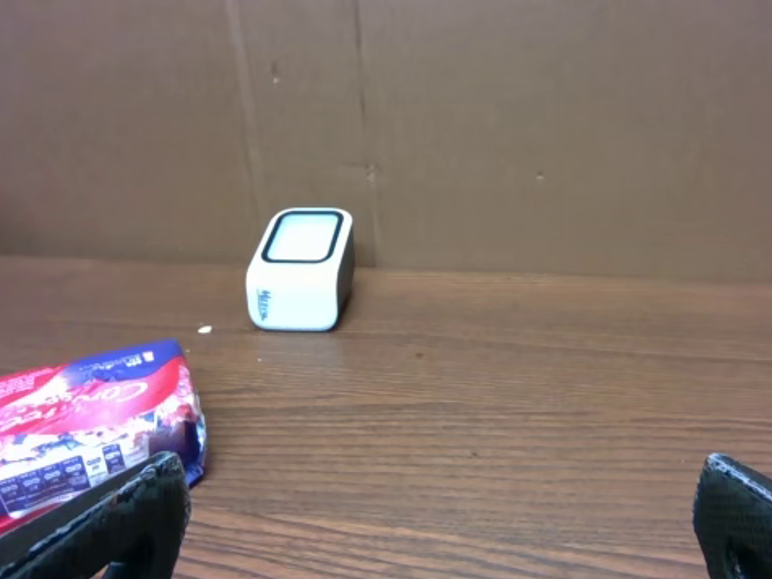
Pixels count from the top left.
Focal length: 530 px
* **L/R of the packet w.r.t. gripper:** left
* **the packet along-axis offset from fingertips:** 173 millimeters
